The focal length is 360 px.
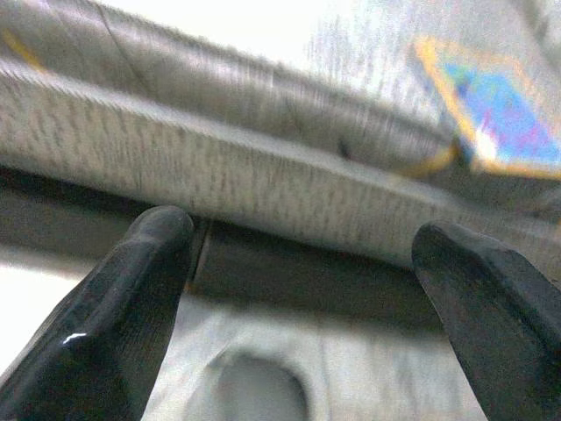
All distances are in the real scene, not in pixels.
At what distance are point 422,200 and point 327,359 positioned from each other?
1.316 feet

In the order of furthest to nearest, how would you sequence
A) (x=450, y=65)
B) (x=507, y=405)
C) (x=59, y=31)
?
(x=450, y=65)
(x=59, y=31)
(x=507, y=405)

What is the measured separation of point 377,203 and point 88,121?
0.919 feet

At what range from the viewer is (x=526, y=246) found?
1.211 feet

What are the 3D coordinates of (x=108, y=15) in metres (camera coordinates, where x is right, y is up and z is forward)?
(-0.128, 0.142, 0.259)

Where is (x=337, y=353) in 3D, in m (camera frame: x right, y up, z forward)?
(0.097, -0.256, 0.636)

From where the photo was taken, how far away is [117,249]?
0.236 feet

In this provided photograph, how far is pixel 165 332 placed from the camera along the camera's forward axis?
0.259ft

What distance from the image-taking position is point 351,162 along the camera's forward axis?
0.32 meters

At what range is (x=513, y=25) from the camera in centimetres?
43.0

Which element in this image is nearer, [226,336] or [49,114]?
[49,114]

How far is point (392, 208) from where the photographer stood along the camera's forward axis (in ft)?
1.17

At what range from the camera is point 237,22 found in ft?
0.91

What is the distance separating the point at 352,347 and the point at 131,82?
564mm

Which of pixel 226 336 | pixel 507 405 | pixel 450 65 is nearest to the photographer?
pixel 507 405

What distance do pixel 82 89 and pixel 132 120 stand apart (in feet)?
0.14

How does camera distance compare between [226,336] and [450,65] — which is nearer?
[450,65]

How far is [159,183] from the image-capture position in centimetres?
38.9

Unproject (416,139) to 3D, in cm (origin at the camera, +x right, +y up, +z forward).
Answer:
(11.3, 6.0, 30.1)

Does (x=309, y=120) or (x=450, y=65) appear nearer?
(x=309, y=120)

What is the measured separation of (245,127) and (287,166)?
2.10 inches

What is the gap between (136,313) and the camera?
2.49 inches

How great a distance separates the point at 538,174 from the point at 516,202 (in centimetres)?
3.1
